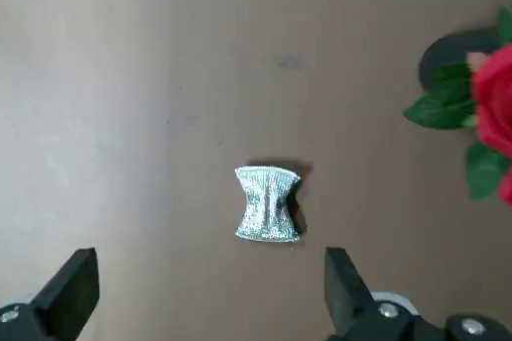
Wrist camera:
Is the shiny silver wrinkled cloth at <266, 222> rightward of where the gripper currently is?
yes
What is the forward (approach-axis) distance from the jaw tips to the shiny silver wrinkled cloth at <266, 222> (metres)? Answer in a sentence.
In the gripper's forward direction, the gap from the tips to the shiny silver wrinkled cloth at <266, 222> measures 0.396 meters.
